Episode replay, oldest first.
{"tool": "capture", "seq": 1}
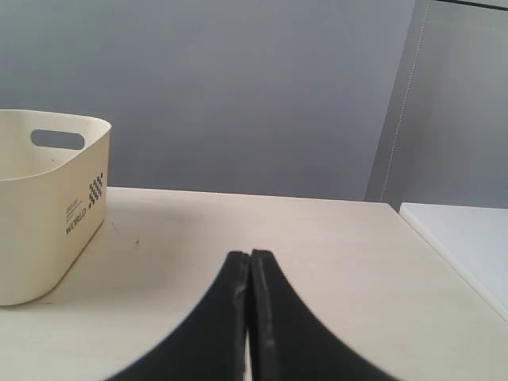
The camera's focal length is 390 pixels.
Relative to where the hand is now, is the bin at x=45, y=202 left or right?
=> left
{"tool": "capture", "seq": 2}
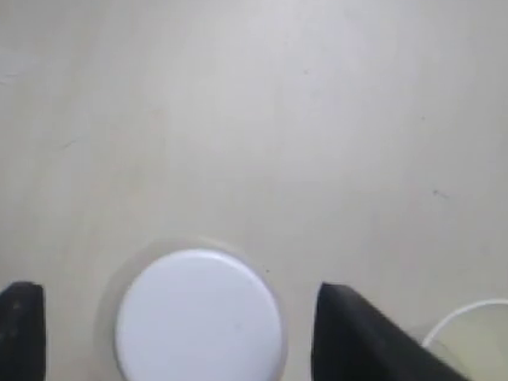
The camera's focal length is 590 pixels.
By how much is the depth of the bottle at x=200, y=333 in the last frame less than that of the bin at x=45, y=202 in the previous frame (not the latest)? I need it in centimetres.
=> 23.4
